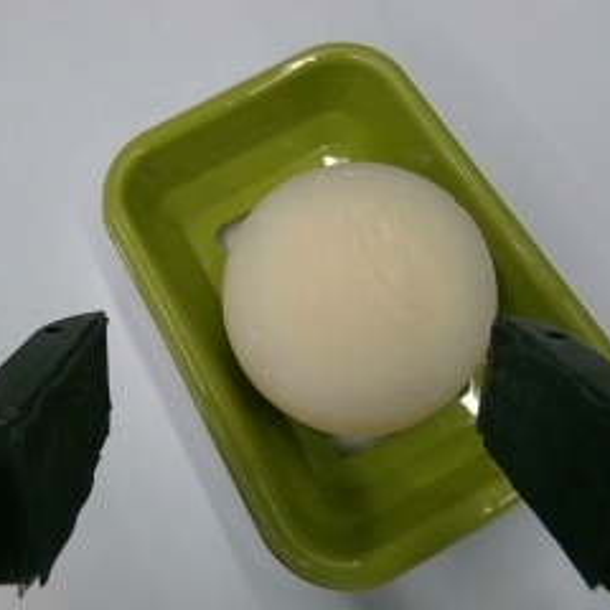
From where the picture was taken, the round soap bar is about 12 centimeters away.
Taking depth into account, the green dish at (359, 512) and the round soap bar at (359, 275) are 6 centimeters apart.
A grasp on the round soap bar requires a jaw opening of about 6 centimeters.
